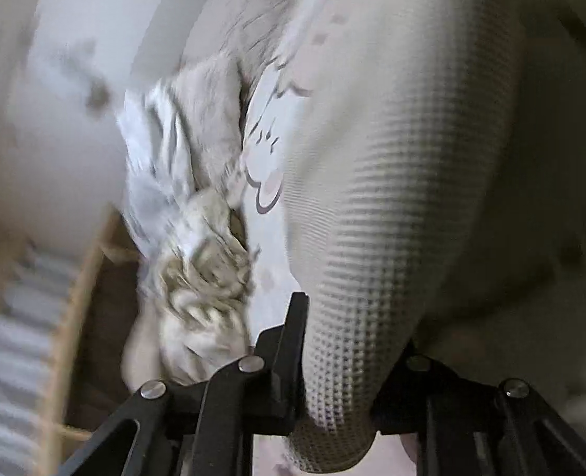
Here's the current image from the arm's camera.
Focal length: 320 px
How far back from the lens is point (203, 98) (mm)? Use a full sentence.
From the lens, point (203, 98) is about 659 millimeters away.
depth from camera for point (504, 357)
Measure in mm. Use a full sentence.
The depth at point (504, 357) is 116 millimeters.
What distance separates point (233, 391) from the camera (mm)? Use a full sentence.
The estimated depth of point (233, 391) from the camera is 70 millimeters.
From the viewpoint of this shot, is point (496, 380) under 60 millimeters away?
No
